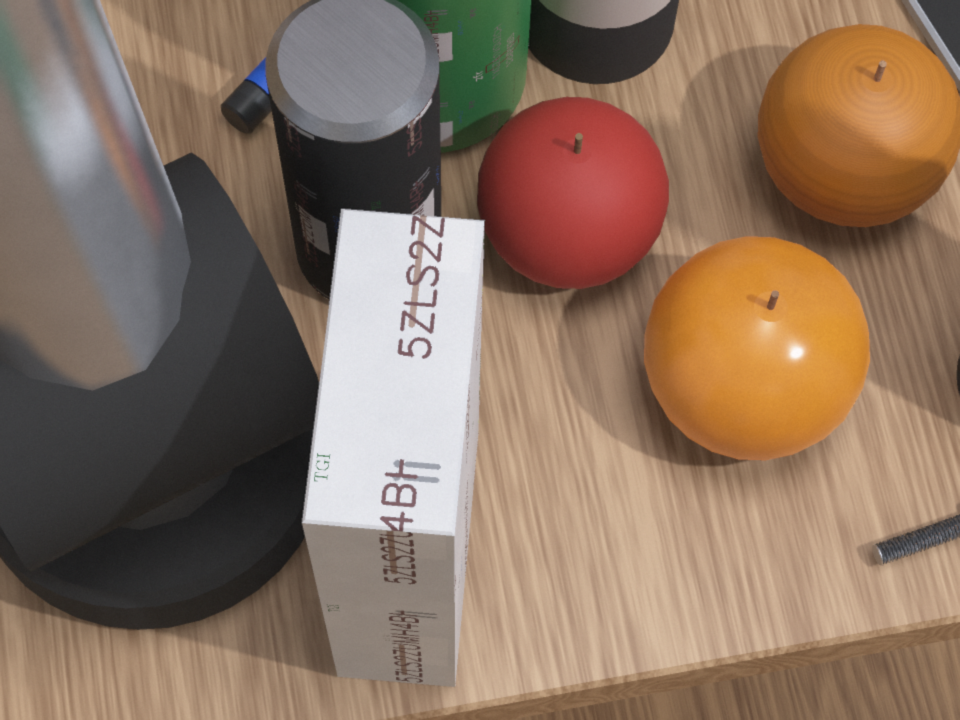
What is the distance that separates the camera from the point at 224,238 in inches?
23.23

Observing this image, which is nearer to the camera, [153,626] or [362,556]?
[362,556]

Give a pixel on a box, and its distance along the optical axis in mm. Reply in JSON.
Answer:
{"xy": [397, 444], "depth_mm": 533}

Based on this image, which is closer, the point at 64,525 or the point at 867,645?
the point at 64,525

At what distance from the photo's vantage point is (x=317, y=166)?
63.2 cm

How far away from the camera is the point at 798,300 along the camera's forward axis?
661mm

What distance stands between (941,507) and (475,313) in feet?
0.770

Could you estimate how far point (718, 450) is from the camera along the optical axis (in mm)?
683

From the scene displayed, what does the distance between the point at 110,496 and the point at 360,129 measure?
0.431 ft

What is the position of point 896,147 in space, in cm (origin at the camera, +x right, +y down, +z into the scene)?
(14.1, -7.2, 69.3)

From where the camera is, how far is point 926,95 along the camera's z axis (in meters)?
0.697

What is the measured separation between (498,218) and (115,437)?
0.174m

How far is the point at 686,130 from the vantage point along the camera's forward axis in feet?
2.500

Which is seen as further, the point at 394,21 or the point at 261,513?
the point at 261,513

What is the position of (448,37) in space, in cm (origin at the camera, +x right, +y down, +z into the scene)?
(-1.0, -10.7, 67.7)

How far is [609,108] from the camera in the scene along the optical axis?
704 mm

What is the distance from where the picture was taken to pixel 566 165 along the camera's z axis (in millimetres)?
687

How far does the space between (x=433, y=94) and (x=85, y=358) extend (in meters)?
0.135
